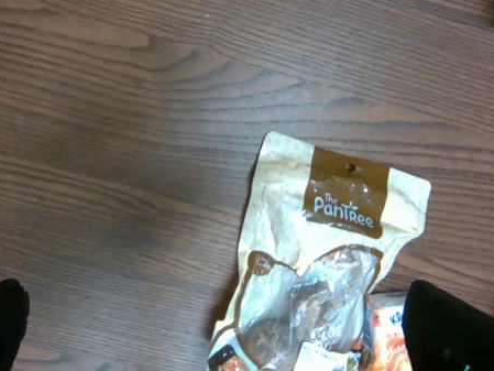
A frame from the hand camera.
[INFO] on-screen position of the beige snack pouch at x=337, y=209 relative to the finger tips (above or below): Above
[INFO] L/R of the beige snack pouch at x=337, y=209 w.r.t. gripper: Right
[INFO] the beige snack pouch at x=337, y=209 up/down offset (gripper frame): 8.0 centimetres down
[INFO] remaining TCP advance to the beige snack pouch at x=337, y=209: 17.6 centimetres
